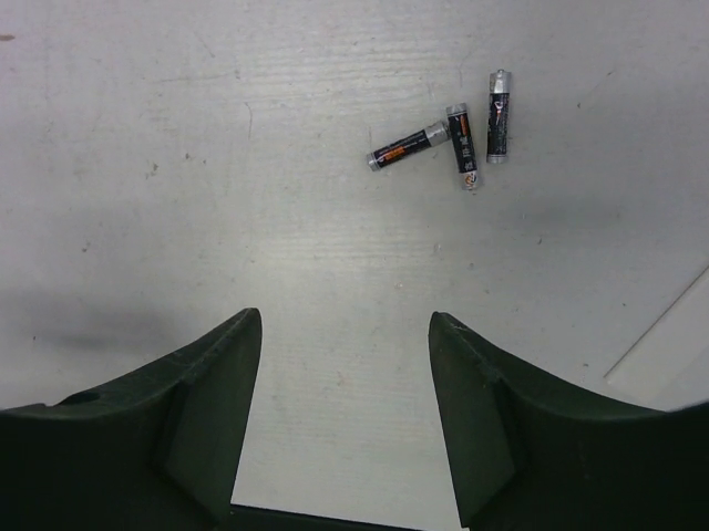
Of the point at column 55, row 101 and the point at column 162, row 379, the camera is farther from the point at column 55, row 101.
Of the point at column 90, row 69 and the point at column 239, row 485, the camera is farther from the point at column 239, row 485.
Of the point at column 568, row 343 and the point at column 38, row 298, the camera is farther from the point at column 38, row 298.
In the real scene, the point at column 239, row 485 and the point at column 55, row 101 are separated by 29.6 cm, point to point.
